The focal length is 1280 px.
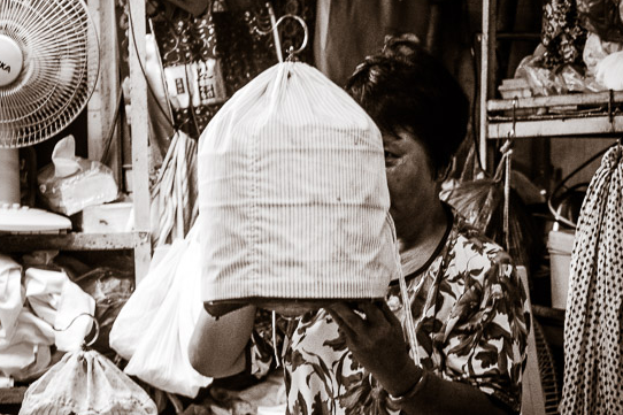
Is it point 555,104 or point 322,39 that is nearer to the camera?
point 555,104

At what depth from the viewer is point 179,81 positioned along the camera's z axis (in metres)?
4.78

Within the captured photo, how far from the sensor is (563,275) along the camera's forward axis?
3.98 meters

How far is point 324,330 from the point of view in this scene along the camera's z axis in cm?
230

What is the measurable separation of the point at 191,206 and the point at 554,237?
52.5 inches

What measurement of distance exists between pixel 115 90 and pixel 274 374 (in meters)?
1.24

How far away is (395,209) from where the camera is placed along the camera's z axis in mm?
2355

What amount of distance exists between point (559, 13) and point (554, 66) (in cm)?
16

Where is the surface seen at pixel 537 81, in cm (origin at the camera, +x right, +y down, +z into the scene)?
(69, -39, 398)

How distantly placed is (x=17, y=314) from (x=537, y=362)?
5.79 ft

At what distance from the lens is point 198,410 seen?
4.53 meters

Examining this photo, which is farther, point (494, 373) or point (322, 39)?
point (322, 39)

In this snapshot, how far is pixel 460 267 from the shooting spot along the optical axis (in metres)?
2.29

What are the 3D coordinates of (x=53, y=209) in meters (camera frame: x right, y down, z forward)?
(-0.93, 0.01, 4.62)

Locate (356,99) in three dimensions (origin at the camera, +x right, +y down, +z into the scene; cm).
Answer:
(9, -20, 243)

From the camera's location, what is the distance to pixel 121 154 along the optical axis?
16.1ft

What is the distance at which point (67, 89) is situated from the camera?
4218 mm

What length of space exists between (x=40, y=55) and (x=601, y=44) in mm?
1755

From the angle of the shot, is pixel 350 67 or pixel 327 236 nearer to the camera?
pixel 327 236

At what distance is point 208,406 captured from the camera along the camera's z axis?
14.9ft

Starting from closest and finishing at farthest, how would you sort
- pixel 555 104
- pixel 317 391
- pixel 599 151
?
pixel 317 391
pixel 555 104
pixel 599 151

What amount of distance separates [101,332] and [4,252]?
1.44 feet

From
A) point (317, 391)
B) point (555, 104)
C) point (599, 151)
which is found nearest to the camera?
point (317, 391)
